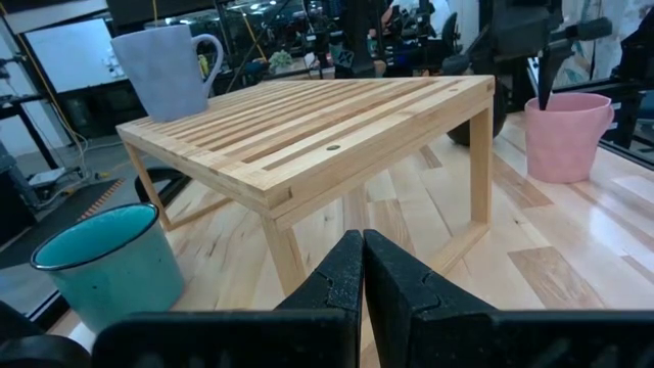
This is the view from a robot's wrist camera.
If I'm looking through this camera, how far away is the spot at pixel (281, 177)?
181 millimetres

Along the viewing direction, how far away is the spot at pixel (98, 296)?
302 millimetres

How far is the spot at pixel (98, 296) to the spot at pixel (536, 107)?
543 millimetres

What is the direct line distance between the spot at pixel (565, 157) and the spot at pixel (513, 145)?
151 millimetres

